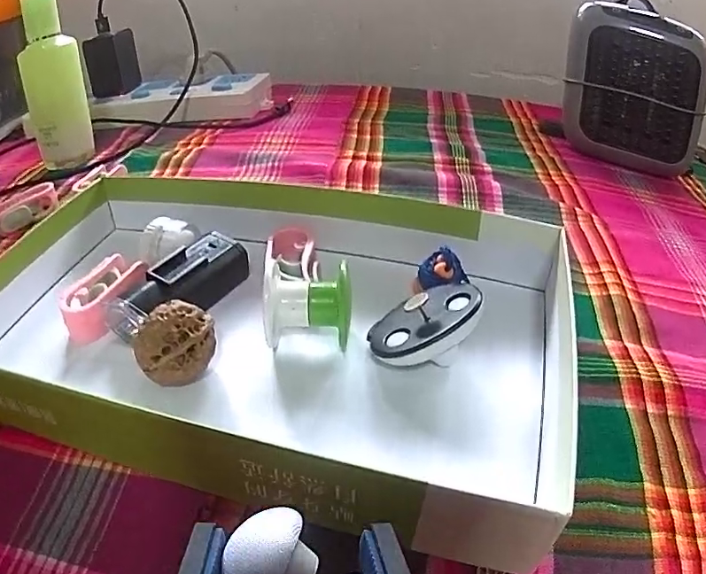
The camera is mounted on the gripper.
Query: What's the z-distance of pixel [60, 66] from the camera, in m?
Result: Estimated at 0.360 meters.
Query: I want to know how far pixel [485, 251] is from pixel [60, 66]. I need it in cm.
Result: I get 34.4 centimeters.
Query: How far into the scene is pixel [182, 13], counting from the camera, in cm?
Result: That's 59.4 centimeters.
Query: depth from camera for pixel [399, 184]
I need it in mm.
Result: I'd estimate 338 millimeters.
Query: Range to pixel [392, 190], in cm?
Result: 33.5 centimeters or so.
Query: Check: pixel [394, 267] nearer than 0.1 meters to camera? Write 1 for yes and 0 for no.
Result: 0
